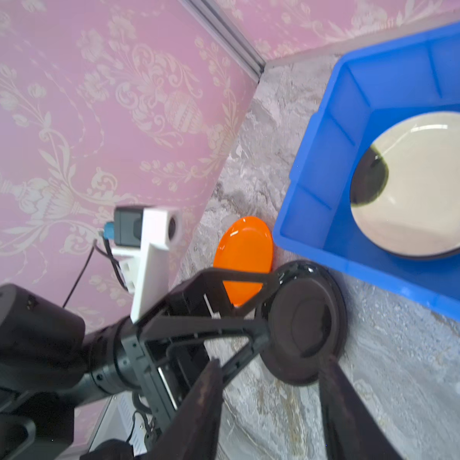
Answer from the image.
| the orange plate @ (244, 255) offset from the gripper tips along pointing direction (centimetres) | 33 |
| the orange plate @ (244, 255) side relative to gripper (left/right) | left |
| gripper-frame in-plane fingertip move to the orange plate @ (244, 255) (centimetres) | left: 5 / down: 16 |
